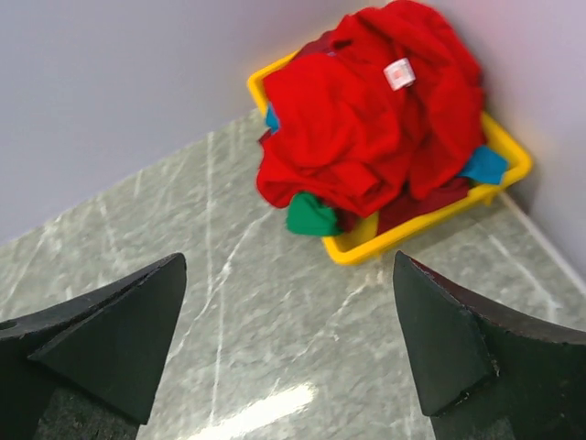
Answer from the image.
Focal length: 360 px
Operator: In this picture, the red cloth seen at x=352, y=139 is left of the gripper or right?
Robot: Right.
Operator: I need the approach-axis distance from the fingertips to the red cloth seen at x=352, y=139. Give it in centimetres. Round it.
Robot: 23 cm.
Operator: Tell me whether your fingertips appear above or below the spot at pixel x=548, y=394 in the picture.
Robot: Above.
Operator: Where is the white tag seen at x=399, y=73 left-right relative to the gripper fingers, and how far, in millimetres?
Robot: Right: 104 mm.
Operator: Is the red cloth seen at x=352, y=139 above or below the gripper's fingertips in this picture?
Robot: Above.
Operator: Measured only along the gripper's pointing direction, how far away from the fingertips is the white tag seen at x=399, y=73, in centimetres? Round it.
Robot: 27 cm.
